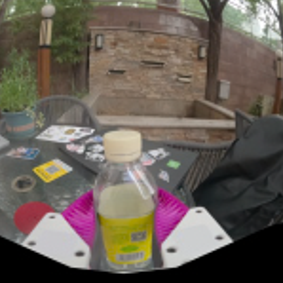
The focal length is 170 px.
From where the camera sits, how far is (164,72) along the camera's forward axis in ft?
10.148

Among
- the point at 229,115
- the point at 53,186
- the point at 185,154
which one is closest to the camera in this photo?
the point at 53,186

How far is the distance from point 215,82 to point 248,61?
1.431 m

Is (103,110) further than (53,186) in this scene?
Yes

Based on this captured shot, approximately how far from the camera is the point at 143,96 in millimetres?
3203

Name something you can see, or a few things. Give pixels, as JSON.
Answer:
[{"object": "clear plastic bottle", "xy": [126, 202]}]

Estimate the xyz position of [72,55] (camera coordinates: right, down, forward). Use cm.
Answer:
(-112.0, -140.5, 232.0)

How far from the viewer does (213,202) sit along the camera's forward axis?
1.317 feet

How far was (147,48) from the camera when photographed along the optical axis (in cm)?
283.1

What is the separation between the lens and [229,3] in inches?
101.24

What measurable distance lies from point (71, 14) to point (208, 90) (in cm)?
314.2

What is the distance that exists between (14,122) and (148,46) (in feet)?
9.846

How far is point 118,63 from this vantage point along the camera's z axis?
2854 mm

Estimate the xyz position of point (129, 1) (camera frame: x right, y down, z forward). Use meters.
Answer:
(-0.148, -2.800, 2.436)

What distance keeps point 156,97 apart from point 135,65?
0.774 metres

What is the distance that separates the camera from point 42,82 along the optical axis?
6.377 ft

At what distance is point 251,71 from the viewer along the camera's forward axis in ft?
11.398

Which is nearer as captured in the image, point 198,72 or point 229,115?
point 229,115
